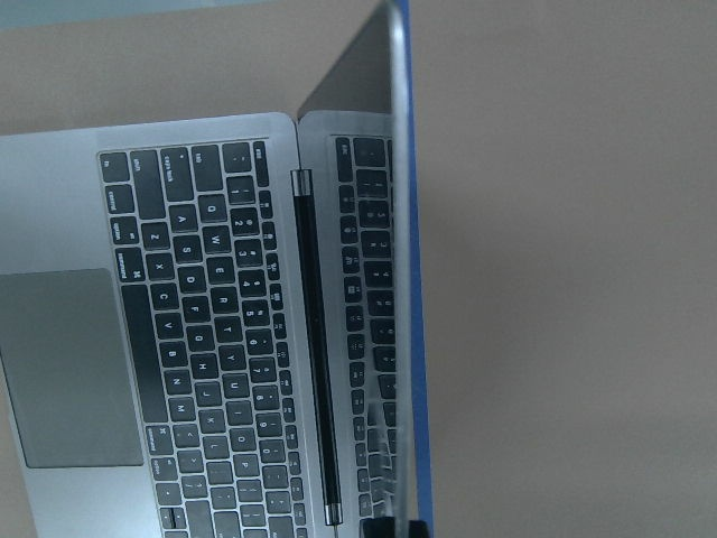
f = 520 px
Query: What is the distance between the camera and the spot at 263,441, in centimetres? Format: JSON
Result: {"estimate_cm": 34.3}
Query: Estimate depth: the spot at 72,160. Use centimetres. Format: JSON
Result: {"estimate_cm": 30.6}
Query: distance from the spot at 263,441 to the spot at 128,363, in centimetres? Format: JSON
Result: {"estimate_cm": 10.0}
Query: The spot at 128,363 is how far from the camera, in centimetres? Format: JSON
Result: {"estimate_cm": 32.9}
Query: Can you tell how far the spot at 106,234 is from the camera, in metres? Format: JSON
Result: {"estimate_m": 0.312}
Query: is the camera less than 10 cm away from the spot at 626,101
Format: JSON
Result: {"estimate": false}
